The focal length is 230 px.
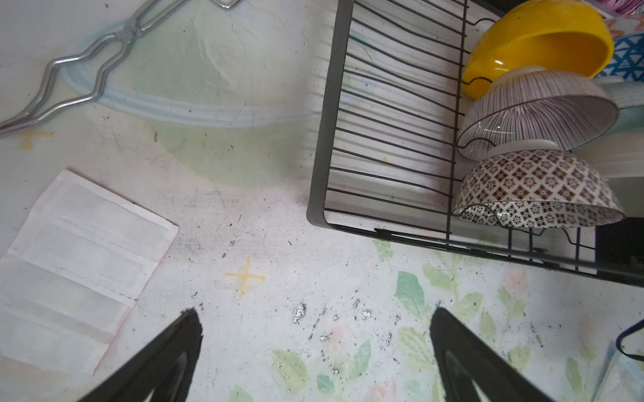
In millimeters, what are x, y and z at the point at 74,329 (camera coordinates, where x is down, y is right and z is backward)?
(86, -177, -169)

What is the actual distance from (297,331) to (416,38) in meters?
0.324

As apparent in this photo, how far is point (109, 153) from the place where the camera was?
0.179 meters

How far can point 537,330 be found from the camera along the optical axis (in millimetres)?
318

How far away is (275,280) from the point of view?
0.216 m

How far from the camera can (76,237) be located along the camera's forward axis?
0.560 feet

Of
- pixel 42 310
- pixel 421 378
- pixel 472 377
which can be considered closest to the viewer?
pixel 472 377

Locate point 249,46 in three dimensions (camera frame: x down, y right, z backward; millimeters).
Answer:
(-136, -68, -214)

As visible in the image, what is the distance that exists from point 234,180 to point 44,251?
137 mm

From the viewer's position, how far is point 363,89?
0.815 ft

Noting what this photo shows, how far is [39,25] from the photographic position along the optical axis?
167 mm

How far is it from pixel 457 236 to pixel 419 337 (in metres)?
0.114

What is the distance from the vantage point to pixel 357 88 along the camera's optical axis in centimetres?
24.7

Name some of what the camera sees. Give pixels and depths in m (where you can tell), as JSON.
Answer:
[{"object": "pink-striped bowl", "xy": [537, 107]}, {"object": "flat white packet", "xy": [73, 264], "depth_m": 0.170}]

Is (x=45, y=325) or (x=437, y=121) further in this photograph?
(x=437, y=121)

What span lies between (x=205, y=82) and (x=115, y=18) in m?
0.079

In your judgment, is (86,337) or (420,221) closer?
(86,337)

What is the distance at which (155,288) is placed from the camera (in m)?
0.187
